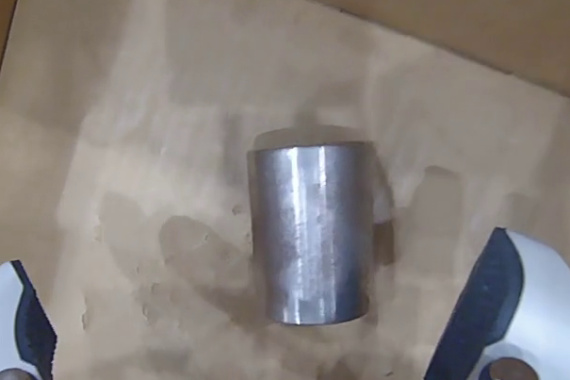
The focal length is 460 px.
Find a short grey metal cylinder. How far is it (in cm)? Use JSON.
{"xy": [312, 232], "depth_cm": 13.3}
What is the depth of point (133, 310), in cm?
18.1
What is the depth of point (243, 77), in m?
0.158
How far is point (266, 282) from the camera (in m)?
0.146
